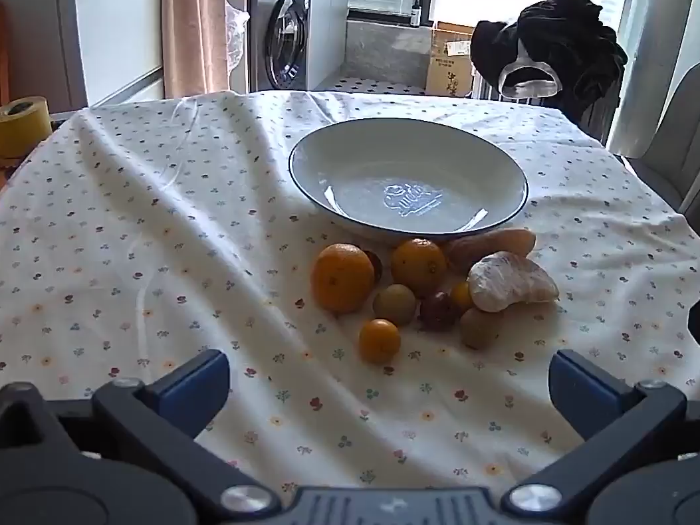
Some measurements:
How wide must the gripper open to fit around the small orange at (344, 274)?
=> Approx. 4.1 centimeters.
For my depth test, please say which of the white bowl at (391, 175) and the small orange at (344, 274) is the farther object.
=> The white bowl.
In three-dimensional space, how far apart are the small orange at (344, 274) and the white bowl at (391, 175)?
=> Approx. 18.2 centimeters.
